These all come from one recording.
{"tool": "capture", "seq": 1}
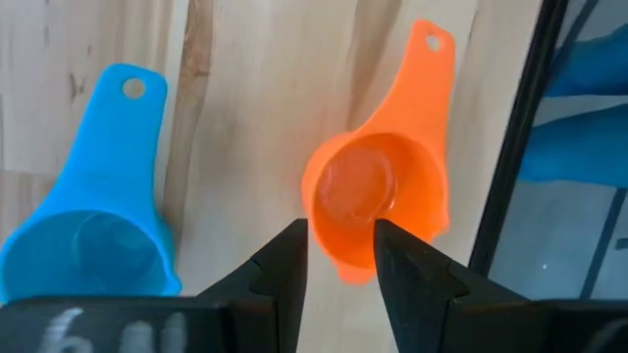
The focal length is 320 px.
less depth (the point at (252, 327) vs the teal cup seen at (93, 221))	The point at (252, 327).
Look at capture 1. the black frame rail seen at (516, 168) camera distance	0.257 meters.
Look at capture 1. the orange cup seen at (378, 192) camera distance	0.212 meters.
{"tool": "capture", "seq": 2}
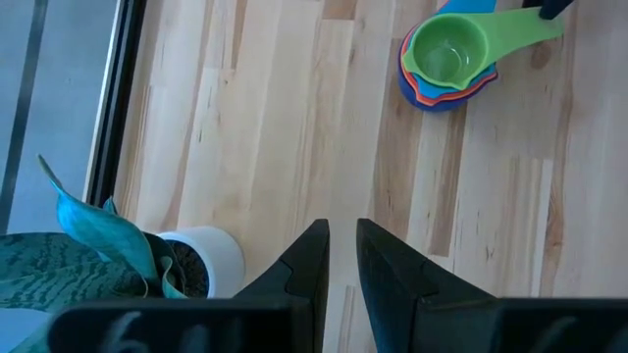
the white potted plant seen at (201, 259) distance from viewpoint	0.303 meters.
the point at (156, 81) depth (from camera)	0.404 meters.
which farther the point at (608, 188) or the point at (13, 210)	The point at (13, 210).
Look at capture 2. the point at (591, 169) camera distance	0.315 meters.
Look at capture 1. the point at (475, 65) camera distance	0.229 meters.
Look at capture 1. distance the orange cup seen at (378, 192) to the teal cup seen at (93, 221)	0.171 meters.
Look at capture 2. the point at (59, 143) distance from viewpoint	1.532 meters.
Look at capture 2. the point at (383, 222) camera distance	0.346 meters.
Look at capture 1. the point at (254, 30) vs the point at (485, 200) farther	The point at (485, 200).
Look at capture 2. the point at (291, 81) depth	0.374 meters.
